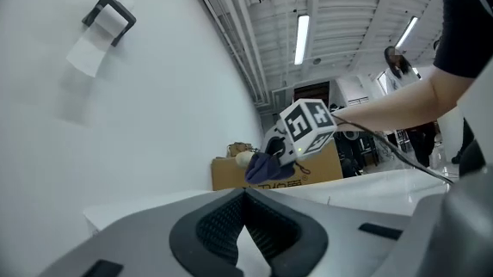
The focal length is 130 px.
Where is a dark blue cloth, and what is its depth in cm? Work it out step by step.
Pixel: (264, 168)
Endpoints: (269, 155), (269, 179)
Size in the image = 179 - 155 = 24 px
Physical size ≈ 5.6 cm
Distance = focal length × physical size / size in the image = 130 × 5.6 / 24 = 30.3 cm
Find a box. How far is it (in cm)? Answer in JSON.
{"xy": [323, 166], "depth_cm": 63.8}
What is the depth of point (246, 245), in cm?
11.4
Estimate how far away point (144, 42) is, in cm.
46.4
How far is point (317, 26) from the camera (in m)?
1.733
